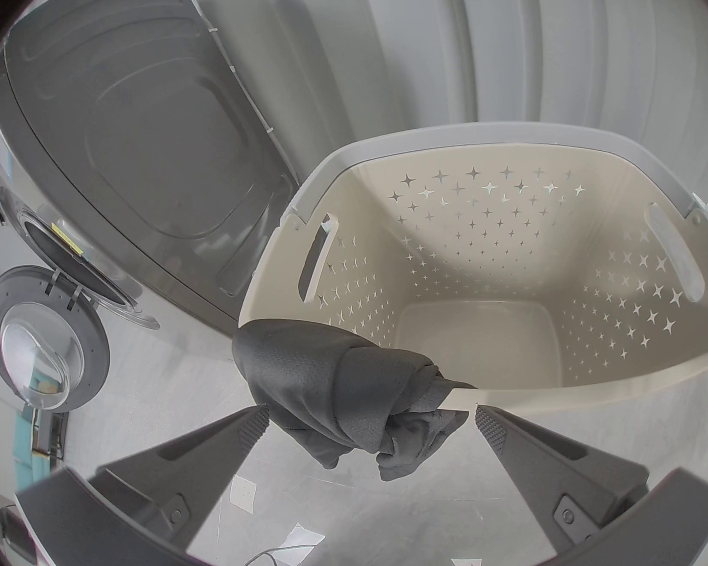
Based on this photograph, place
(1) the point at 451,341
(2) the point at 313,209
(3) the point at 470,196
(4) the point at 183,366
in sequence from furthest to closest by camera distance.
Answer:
(4) the point at 183,366
(1) the point at 451,341
(3) the point at 470,196
(2) the point at 313,209

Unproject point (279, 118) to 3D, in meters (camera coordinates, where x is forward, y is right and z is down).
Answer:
(0.487, -0.196, -0.426)

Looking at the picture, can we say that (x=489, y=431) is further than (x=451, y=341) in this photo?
No

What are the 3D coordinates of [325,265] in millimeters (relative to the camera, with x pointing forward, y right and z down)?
(240, -31, -19)

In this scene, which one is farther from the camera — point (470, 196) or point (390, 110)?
point (390, 110)

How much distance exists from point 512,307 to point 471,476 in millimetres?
334

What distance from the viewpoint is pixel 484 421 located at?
81 millimetres

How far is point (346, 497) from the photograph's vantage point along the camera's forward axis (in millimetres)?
306

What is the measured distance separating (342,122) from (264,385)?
618 mm

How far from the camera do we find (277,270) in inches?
6.85

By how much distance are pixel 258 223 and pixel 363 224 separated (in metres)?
0.214

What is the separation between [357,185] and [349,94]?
1.197ft

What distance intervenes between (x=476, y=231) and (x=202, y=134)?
44.5 centimetres

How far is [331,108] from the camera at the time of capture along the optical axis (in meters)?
0.488

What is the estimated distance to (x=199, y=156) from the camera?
0.889 ft

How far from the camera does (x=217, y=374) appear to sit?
0.584 meters

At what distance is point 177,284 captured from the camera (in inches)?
9.56

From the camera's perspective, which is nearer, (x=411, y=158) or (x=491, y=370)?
(x=411, y=158)

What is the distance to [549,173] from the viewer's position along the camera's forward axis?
19.1 cm

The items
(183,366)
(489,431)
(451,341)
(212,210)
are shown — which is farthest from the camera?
(183,366)

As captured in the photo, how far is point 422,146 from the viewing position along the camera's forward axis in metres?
0.230

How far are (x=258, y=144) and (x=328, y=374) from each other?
1.554 feet

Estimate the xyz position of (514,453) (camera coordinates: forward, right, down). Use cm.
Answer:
(5.8, 6.0, 6.4)
